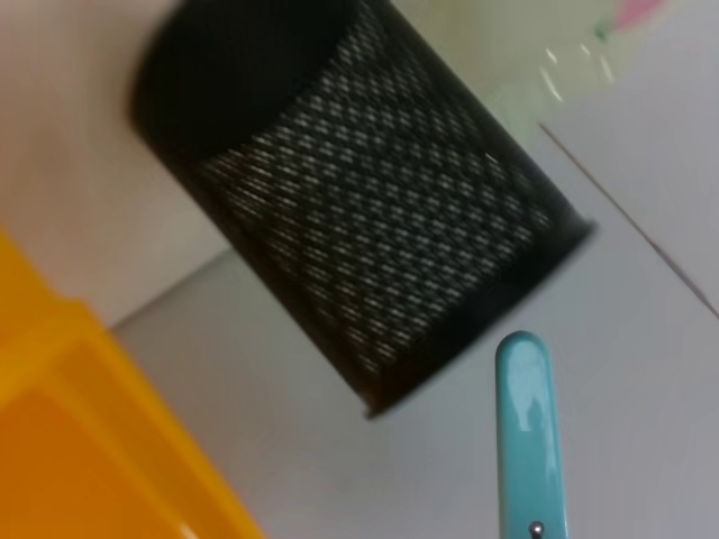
camera-to-point x=620, y=418 minus camera-to-point x=45, y=129 in cm? Roughly is fine.
Answer: Something like 23 cm.
Point x=564, y=229 from point x=45, y=129, distance in cm? Roughly is fine.
Answer: They're about 13 cm apart.
So is point x=390, y=157 further from the camera than 24 cm, would you say? (yes/no)
Answer: No
